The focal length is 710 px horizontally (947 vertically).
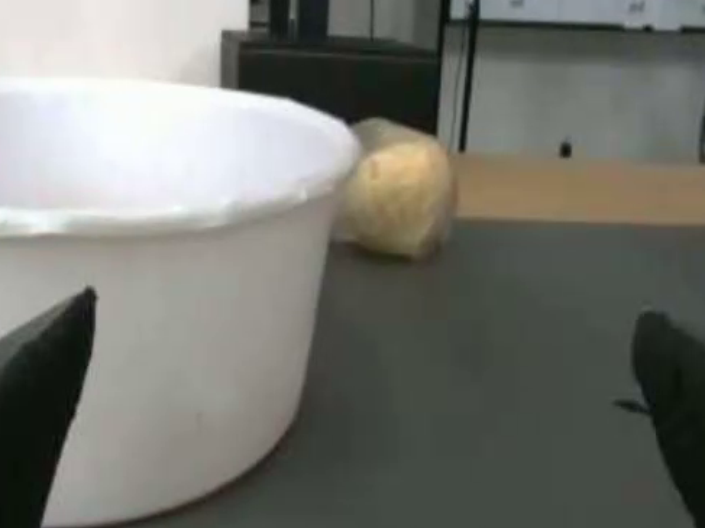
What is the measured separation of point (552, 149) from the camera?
3.31 m

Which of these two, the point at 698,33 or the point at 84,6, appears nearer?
the point at 84,6

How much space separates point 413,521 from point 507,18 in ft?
9.39

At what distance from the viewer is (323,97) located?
2.237 ft

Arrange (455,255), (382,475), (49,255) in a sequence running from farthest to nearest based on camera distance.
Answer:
(455,255) → (382,475) → (49,255)

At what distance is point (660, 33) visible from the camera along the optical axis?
3.12m

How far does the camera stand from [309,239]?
259 millimetres

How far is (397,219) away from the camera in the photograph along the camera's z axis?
482 millimetres

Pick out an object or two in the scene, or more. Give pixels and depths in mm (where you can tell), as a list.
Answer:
- small knotted clear bag [398, 193]
- bowl [49, 274]: 202 mm

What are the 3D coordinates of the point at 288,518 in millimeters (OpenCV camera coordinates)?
(-24, 73, 264)

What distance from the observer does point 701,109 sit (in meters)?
3.38

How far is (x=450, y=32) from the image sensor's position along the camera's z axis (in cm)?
292.1

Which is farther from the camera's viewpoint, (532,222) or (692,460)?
(532,222)

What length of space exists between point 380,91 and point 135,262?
1.670 feet

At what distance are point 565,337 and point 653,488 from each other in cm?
12.7

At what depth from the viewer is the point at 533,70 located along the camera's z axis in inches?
126.38

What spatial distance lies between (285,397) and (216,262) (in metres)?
0.07

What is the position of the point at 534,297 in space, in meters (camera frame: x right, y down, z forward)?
(0.119, 0.017, 0.467)
